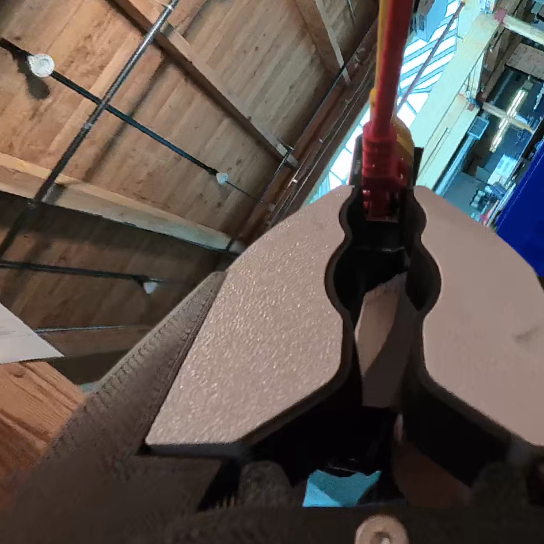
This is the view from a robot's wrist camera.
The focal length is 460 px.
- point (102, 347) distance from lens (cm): 475
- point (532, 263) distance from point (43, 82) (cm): 331
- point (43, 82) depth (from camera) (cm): 307
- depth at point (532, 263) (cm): 38
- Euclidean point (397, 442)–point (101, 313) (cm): 498
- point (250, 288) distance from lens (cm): 9
